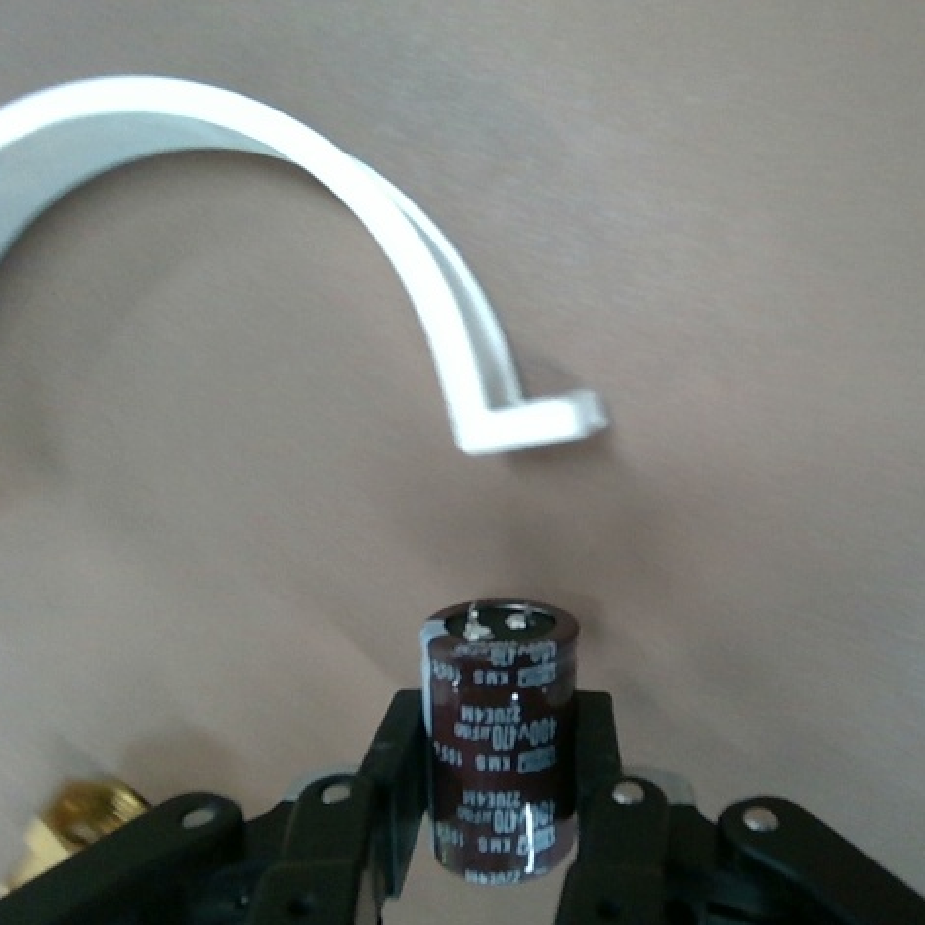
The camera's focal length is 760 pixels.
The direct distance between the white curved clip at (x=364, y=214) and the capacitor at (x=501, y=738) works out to 0.10 metres.
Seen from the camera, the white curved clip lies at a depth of 0.15 metres.
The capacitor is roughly 0.03 metres across.
